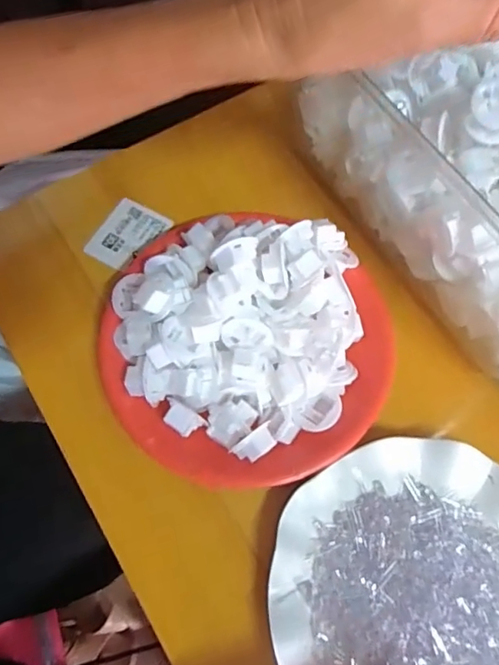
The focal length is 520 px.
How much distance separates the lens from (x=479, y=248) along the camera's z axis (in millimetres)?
299

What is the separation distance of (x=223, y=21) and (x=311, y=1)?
4.0 centimetres

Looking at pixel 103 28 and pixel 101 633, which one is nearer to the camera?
pixel 103 28

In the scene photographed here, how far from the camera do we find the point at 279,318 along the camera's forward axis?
347 mm

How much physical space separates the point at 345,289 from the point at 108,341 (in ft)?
0.54

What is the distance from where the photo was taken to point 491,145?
320 millimetres

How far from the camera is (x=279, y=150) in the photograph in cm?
45.5

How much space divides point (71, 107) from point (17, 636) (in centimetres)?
47.9

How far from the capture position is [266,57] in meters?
0.22

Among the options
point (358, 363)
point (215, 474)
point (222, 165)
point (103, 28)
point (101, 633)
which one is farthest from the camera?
point (101, 633)

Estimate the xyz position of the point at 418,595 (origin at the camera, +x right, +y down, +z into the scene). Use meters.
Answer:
(0.097, 0.151, 0.299)

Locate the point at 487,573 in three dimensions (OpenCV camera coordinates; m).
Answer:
(0.141, 0.142, 0.307)

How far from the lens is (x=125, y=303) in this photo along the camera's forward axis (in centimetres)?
35.8

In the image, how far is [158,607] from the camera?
32.6 cm

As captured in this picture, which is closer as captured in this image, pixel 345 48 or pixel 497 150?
pixel 345 48

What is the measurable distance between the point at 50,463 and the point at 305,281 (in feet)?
0.99

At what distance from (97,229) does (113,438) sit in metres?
0.17

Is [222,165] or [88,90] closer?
[88,90]

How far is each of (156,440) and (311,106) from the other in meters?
0.27

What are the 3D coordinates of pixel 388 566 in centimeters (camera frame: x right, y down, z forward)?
(8.2, 13.7, 30.4)

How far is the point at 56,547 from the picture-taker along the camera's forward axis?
455 mm

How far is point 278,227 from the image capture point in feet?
1.12

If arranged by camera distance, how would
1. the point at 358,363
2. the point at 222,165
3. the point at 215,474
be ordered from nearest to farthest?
1. the point at 215,474
2. the point at 358,363
3. the point at 222,165
